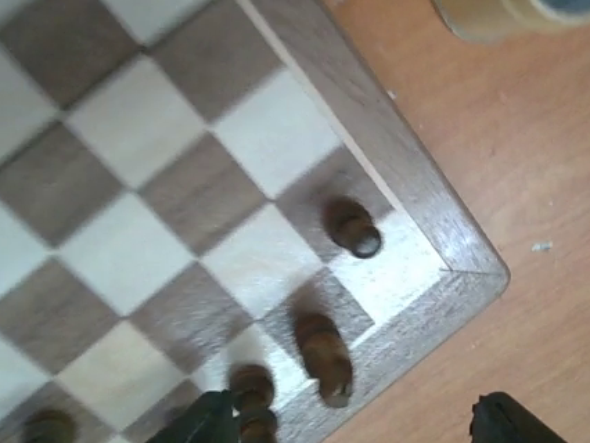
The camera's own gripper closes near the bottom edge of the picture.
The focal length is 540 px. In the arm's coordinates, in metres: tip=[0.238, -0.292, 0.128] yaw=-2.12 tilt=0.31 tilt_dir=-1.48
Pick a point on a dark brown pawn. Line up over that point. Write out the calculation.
Dark brown pawn: pixel (320, 345)
Going straight down, the gripper lands at: (286, 264)
Offset right in the picture ≈ 0.008 m
Offset up in the picture ≈ -0.021 m
Picture right, in the arm's axes = (cos(yaw), sin(yaw)) = (cos(-2.12), sin(-2.12)) = (-0.522, -0.853)
Picture up, in the arm's axes = (-sin(yaw), cos(yaw)) = (0.853, -0.522)
Move = offset right × picture right + offset up × picture up = 0.008 × (-0.522, -0.853) + (-0.021) × (0.853, -0.522) = (-0.022, 0.004) m
Target = tip + move = (0.238, -0.292) + (-0.022, 0.004) = (0.216, -0.288) m
Length of the move = √((-0.022)² + 0.004²) = 0.022 m
Lined up to begin with (within 0.02 m)? 0.022 ≥ 0.02, so no
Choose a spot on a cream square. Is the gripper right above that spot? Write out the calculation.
Cream square: pixel (139, 123)
Going straight down, the gripper lands at: (286, 264)
Offset right in the picture ≈ -0.042 m
Offset up in the picture ≈ 0.048 m
Picture right, in the arm's axes = (cos(yaw), sin(yaw)) = (cos(-2.12), sin(-2.12)) = (-0.522, -0.853)
Picture up, in the arm's axes = (-sin(yaw), cos(yaw)) = (0.853, -0.522)
Move = offset right × picture right + offset up × picture up = -0.042 × (-0.522, -0.853) + 0.048 × (0.853, -0.522) = (0.063, 0.011) m
Target = tip + move = (0.238, -0.292) + (0.063, 0.011) = (0.301, -0.281) m
Length of the move = √(0.063² + 0.011²) = 0.064 m
Lined up (within 0.02 m)? 0.064 ≥ 0.02, so no
